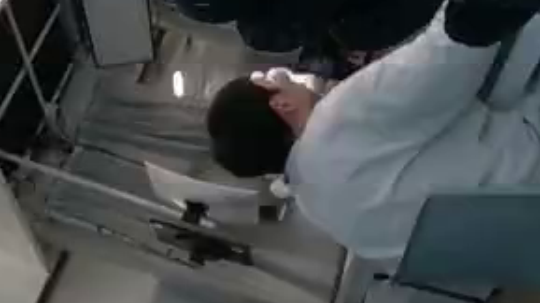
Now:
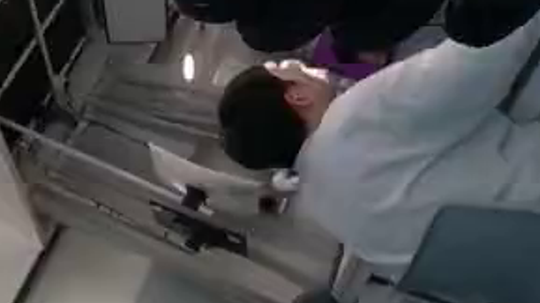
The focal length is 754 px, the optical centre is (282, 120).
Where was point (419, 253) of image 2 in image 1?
[410, 244]
